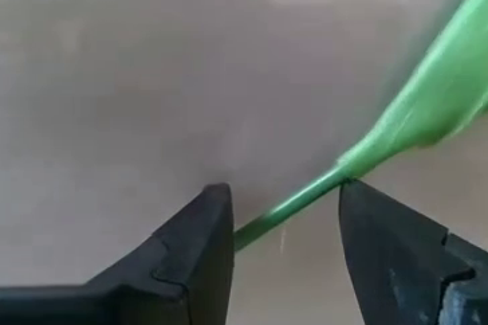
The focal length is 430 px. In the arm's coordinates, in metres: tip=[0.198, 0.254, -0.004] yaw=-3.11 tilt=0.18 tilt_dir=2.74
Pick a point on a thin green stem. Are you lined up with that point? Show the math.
Thin green stem: at (287, 204)
Spot straight below the gripper: (295, 191)
Gap right in the image: about -0.001 m
Gap up in the image: about -0.005 m
Image right, in the arm's axes = (cos(yaw), sin(yaw)) = (cos(-3.11), sin(-3.11)) = (-1.000, -0.032)
Image up, in the arm's axes = (-sin(yaw), cos(yaw)) = (0.032, -1.000)
Move = gap right * image right + gap up * image up = -0.001 * (-1.000, -0.032) + (-0.005) * (0.032, -1.000) = (0.001, 0.005) m
Target = tip + move = (0.198, 0.254) + (0.001, 0.005) = (0.199, 0.259) m
Distance to move = sqrt(0.001^2 + 0.005^2) = 0.005 m
Lined up (within 0.02 m)? 0.005 < 0.02, so yes
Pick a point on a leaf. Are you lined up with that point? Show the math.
Leaf: at (475, 69)
Spot straight below the gripper: (295, 191)
Gap right in the image: about 0.036 m
Gap up in the image: about 0.034 m
Image right, in the arm's axes = (cos(yaw), sin(yaw)) = (cos(-3.11), sin(-3.11)) = (-1.000, -0.032)
Image up, in the arm's axes = (-sin(yaw), cos(yaw)) = (0.032, -1.000)
Move = gap right * image right + gap up * image up = 0.036 * (-1.000, -0.032) + 0.034 * (0.032, -1.000) = (-0.035, -0.035) m
Target = tip + move = (0.198, 0.254) + (-0.035, -0.035) = (0.163, 0.219) m
Distance to move = sqrt((-0.035)^2 + (-0.035)^2) = 0.049 m
Lined up (within 0.02 m)? 0.049 >= 0.02, so no
